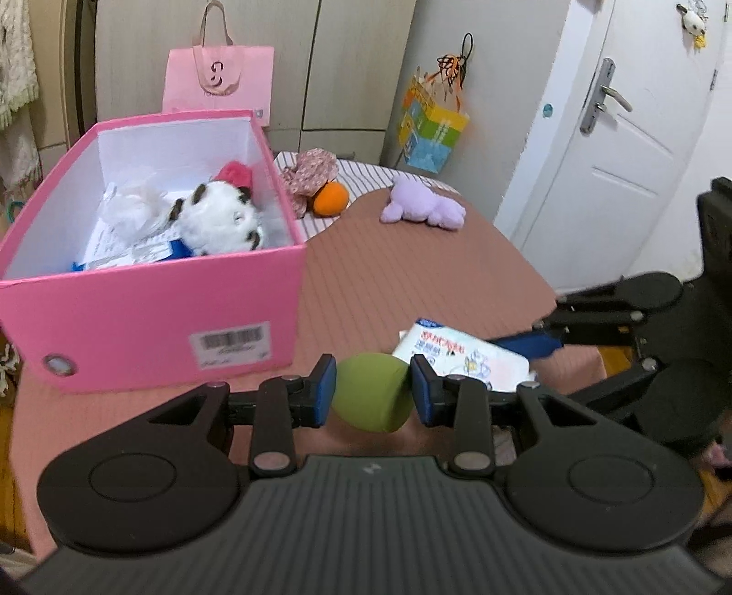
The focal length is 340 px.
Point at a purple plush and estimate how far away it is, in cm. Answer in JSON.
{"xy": [412, 201], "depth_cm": 42.1}
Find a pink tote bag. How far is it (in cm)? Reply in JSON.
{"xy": [219, 77], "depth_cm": 75.0}
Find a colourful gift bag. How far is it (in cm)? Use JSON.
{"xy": [430, 127], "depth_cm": 81.9}
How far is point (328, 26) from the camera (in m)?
0.855
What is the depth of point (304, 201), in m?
0.376
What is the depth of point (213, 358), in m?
0.197
